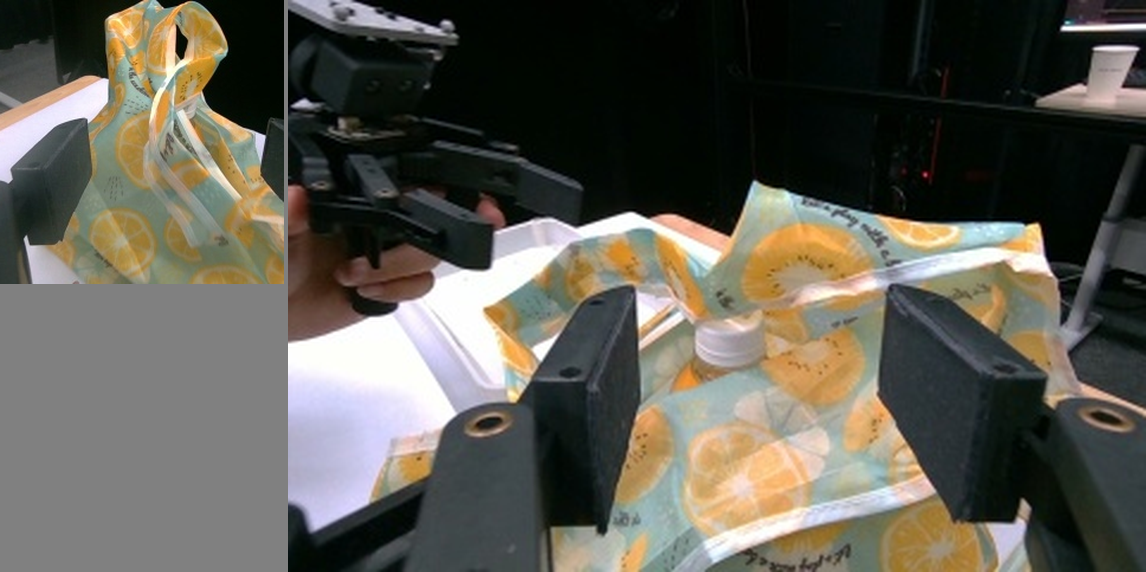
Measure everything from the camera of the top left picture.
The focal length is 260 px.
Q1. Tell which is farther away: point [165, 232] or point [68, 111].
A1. Point [68, 111] is further away.

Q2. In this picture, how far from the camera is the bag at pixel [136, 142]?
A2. Estimated at 18.1 cm.

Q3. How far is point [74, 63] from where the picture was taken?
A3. I'd estimate 150.9 cm.

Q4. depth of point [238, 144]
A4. Looks like 21.5 cm.

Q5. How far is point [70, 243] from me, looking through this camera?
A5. It's about 23.4 cm away.

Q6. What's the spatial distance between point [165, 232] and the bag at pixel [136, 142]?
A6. I get 6.6 cm.

